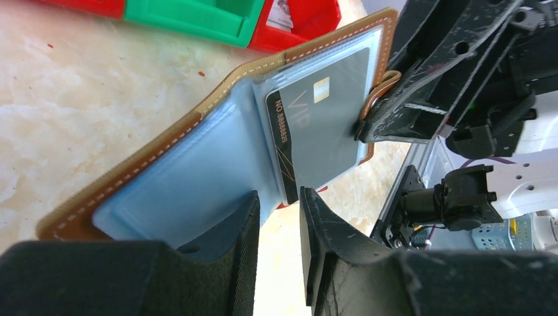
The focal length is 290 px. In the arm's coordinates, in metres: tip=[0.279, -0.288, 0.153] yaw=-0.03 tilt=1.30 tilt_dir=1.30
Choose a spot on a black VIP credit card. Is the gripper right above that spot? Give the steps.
Black VIP credit card: pixel (314, 106)
Going straight down, the gripper lands at: (283, 194)
Gap right in the picture ~ -0.011 m (measured in the arm's xy plane; from this camera angle, the point appears right of the landing spot)
Gap up in the picture ~ 0.033 m
Picture right, in the arm's axes = (cos(yaw), sin(yaw)) = (cos(-0.03), sin(-0.03)) = (1.000, -0.030)
Picture up, in the arm's axes = (-sin(yaw), cos(yaw)) = (0.030, 1.000)
Move = gap right * picture right + gap up * picture up = -0.011 * (1.000, -0.030) + 0.033 * (0.030, 1.000) = (-0.010, 0.033) m
Target = tip + move = (0.279, -0.288) + (-0.010, 0.033) = (0.269, -0.255) m
Distance to move = sqrt((-0.010)**2 + 0.033**2) = 0.034 m
Lined up (within 0.02 m)? 0.034 >= 0.02, so no
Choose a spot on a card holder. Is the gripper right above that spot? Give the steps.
Card holder: pixel (144, 192)
Going straight down, the gripper lands at: (283, 194)
Gap right in the picture ~ -0.072 m
Gap up in the picture ~ -0.013 m
Picture right, in the arm's axes = (cos(yaw), sin(yaw)) = (cos(-0.03), sin(-0.03)) = (1.000, -0.030)
Picture up, in the arm's axes = (-sin(yaw), cos(yaw)) = (0.030, 1.000)
Move = gap right * picture right + gap up * picture up = -0.072 * (1.000, -0.030) + (-0.013) * (0.030, 1.000) = (-0.072, -0.011) m
Target = tip + move = (0.279, -0.288) + (-0.072, -0.011) = (0.207, -0.299) m
Distance to move = sqrt((-0.072)**2 + (-0.011)**2) = 0.073 m
Lined up (within 0.02 m)? 0.073 >= 0.02, so no
